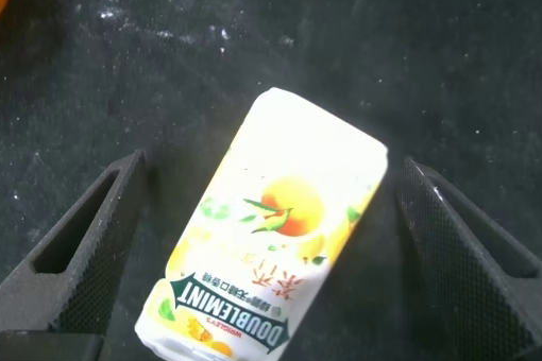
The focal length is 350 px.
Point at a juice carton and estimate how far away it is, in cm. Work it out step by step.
Position in the image: (264, 234)
Edges: (196, 208), (324, 279)
Apparent span = sqrt((324 - 196)^2 + (279 - 208)^2) = 146 px
Actual span: about 4.0 cm
Distance = focal length * actual span / apparent span = 350 * 4.0 / 146 = 9.6 cm
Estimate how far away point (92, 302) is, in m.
0.083
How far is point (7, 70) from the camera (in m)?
0.127
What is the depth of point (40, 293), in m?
0.072
